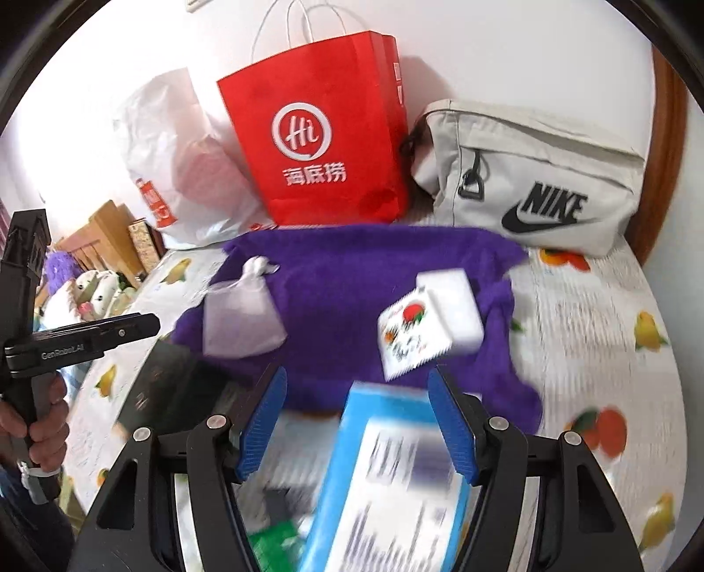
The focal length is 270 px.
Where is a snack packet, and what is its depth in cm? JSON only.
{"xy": [407, 337], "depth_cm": 22.9}
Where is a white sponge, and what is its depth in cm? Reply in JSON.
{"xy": [453, 299], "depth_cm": 23.3}
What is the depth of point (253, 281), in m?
0.327
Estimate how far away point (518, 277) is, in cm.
28.4
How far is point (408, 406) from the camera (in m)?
0.158
